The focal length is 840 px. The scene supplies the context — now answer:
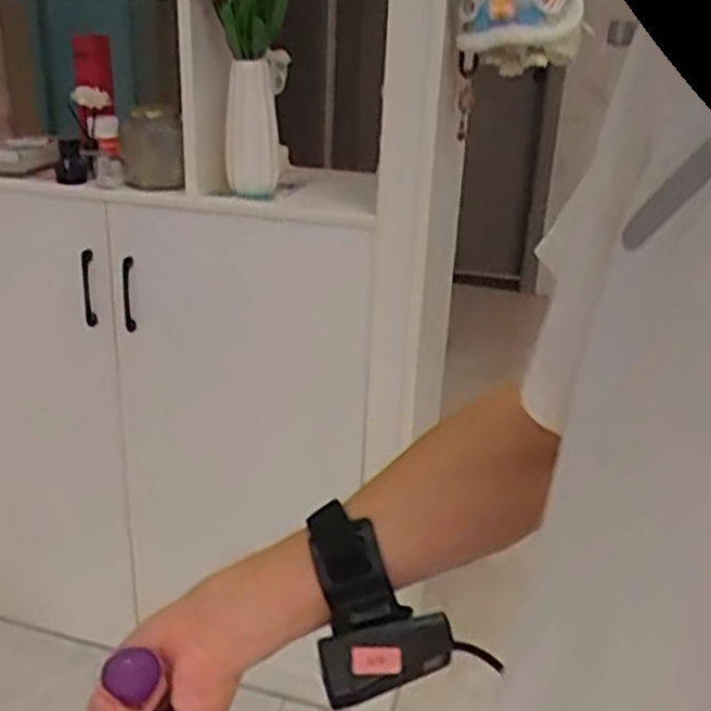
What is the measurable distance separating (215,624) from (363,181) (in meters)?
1.196

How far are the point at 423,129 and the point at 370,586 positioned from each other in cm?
82.3

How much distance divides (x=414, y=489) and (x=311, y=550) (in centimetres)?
6.5

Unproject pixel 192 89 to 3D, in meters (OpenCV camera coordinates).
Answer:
(-0.233, -0.379, 1.191)

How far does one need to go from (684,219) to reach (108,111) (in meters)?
1.293

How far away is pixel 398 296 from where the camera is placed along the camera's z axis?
1.224m

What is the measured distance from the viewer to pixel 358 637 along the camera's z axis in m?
0.436

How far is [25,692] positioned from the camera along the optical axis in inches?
68.42

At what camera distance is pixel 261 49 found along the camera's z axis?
1.211 m

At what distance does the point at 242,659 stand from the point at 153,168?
997 millimetres

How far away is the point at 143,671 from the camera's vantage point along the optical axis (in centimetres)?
43.5

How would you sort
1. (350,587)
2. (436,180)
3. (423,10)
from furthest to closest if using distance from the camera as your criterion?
(436,180) → (423,10) → (350,587)

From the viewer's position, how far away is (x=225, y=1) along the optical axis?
116.5cm

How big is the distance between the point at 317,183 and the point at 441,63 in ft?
1.301

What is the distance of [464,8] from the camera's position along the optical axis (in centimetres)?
111.7

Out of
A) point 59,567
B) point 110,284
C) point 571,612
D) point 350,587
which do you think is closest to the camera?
point 571,612

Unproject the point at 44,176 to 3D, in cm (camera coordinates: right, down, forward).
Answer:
(-52.5, -30.3, 139.7)

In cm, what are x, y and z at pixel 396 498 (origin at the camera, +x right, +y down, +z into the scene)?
(2.2, 7.8, 45.9)

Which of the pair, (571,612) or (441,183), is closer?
(571,612)

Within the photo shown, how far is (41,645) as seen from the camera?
1834mm

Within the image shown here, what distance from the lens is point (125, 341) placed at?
1.384 metres
